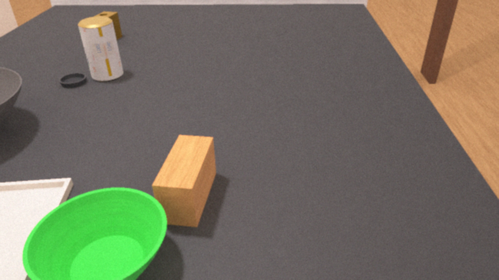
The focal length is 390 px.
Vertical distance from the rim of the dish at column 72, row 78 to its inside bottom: 0.4 in
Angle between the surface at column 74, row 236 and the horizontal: 56 deg
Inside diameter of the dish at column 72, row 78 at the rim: 1.9 in
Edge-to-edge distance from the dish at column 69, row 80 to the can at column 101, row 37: 0.4 in
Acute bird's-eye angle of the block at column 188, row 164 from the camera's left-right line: 81 deg
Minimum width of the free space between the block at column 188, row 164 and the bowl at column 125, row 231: 0.2 in
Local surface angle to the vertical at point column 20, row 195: 90 deg
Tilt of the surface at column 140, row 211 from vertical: 30 deg
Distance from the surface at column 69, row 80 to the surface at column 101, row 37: 5.1 in
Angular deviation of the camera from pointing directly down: 56 deg
